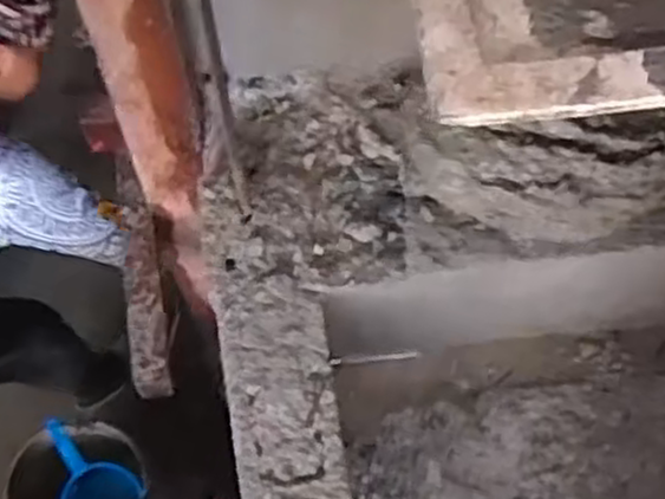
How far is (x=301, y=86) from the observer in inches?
36.16

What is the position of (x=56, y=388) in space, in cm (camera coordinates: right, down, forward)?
(-62.5, 31.4, 206.4)

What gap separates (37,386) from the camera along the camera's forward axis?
202.5 cm

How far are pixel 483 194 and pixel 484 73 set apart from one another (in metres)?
0.202

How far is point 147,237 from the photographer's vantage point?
107.3 centimetres

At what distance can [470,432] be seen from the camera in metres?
0.990

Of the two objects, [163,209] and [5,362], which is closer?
[163,209]

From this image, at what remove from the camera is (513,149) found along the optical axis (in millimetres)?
826

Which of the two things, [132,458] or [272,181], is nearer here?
[272,181]

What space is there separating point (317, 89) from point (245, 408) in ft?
1.059

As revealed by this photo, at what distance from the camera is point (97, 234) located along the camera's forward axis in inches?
57.25

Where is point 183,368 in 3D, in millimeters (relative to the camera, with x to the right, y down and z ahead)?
(-335, 267, 2066)

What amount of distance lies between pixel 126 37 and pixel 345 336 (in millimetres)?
430

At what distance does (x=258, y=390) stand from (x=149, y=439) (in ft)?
4.397

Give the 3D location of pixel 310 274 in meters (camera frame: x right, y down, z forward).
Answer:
(-0.021, 0.024, 0.864)

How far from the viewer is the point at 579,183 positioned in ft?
2.713

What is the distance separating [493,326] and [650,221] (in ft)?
0.743

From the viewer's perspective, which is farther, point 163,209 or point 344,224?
point 163,209

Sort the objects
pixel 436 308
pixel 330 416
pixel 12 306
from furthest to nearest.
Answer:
pixel 12 306 > pixel 436 308 > pixel 330 416

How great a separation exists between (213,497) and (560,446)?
1.274m

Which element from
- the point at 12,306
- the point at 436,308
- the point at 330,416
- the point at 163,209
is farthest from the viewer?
the point at 12,306

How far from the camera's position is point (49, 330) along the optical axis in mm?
2027

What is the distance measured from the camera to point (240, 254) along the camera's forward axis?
86.3 cm
